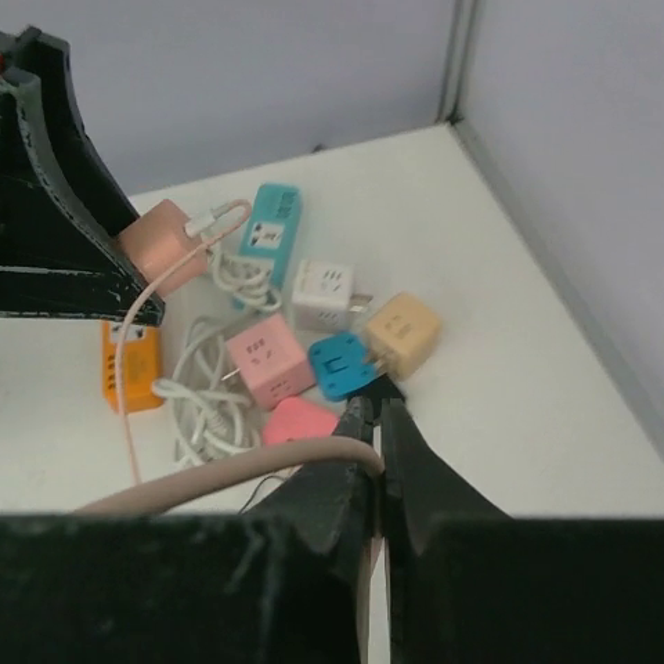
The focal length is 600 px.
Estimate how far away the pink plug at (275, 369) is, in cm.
54.7
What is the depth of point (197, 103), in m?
0.691
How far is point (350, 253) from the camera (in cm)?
66.8
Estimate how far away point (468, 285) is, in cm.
65.2
